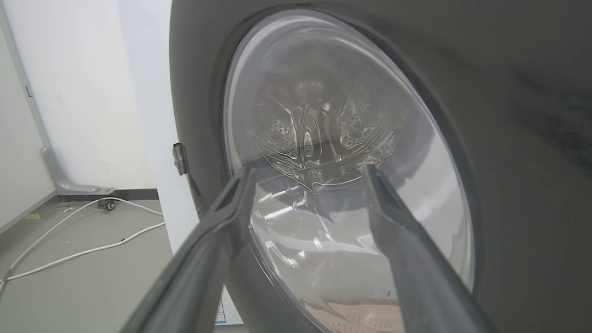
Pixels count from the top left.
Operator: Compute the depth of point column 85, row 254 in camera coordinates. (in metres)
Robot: 0.903 metres
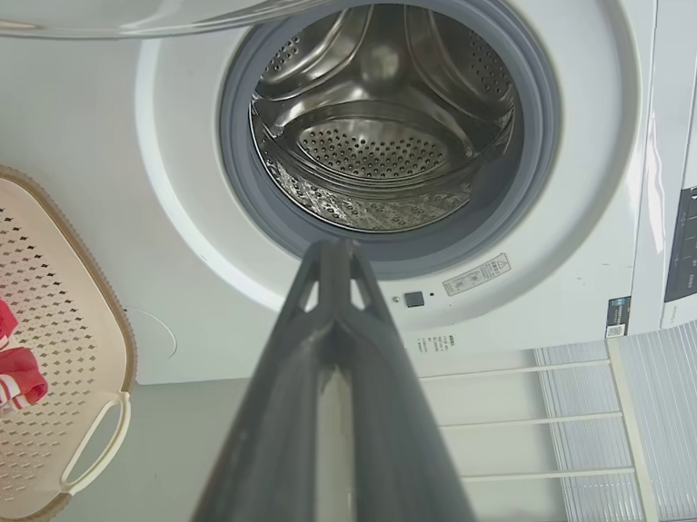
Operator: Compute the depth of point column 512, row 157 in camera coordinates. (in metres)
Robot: 0.462 metres
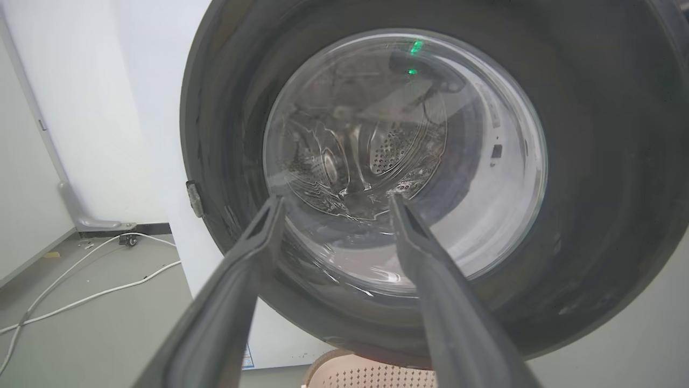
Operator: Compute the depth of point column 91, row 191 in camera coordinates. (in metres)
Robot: 0.974 metres
